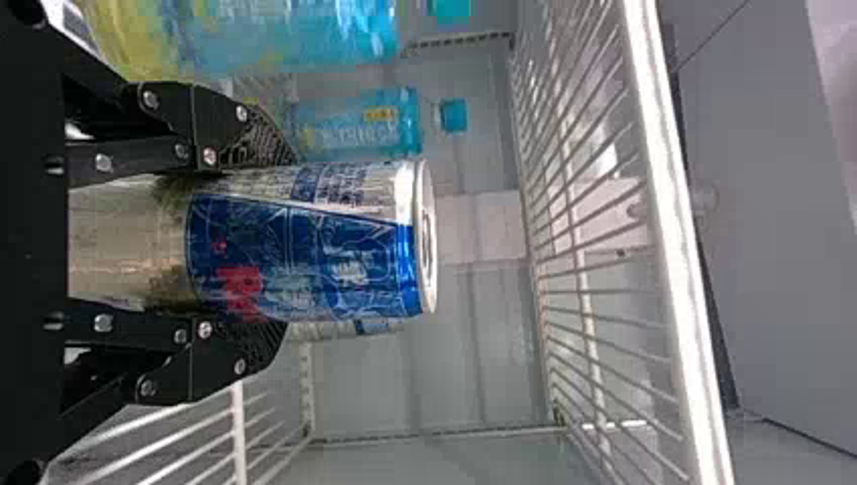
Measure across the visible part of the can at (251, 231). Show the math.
Actual size ≈ 4.7 cm
Opposite edges: (249, 171), (255, 320)
Size in pixels = √((255 − 249)² + (320 − 171)²) = 149 px
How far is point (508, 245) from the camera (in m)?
0.522
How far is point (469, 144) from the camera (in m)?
0.557
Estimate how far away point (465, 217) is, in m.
0.529
